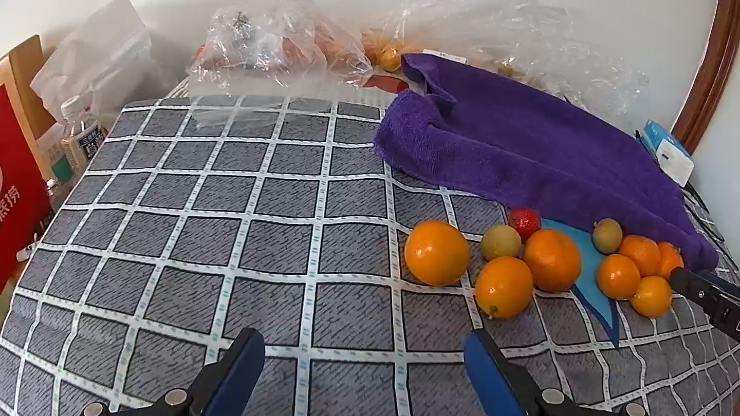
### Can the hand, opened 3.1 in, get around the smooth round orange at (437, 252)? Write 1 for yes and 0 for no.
1

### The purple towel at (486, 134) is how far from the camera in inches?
Looks like 10.7 in.

